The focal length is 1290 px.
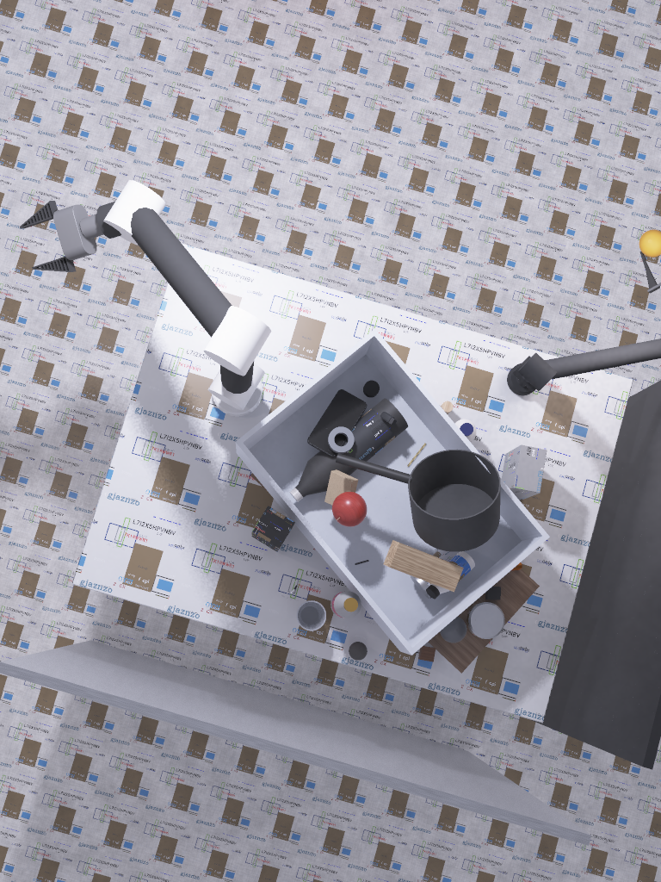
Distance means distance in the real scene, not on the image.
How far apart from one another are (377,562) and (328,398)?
40.3 cm

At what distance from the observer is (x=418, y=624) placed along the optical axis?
3002 mm

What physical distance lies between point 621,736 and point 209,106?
2369 millimetres

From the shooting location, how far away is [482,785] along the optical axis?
281.2 centimetres

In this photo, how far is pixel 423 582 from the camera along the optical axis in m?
2.942

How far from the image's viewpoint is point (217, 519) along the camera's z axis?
3006 mm

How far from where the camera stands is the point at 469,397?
307.9 centimetres

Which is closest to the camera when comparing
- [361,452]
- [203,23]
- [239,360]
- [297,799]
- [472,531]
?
[239,360]

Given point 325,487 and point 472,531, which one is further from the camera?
point 325,487

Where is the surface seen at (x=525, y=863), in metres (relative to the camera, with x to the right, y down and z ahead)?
(0.572, 1.239, 3.775)

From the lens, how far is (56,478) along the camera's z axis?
3.830m

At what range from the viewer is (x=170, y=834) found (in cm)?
372.4

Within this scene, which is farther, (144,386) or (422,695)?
(422,695)

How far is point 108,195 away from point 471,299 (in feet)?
3.802

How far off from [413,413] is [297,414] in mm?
277

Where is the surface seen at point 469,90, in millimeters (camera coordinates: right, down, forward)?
(439, -1105, 4061)

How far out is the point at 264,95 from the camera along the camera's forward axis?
13.182 ft
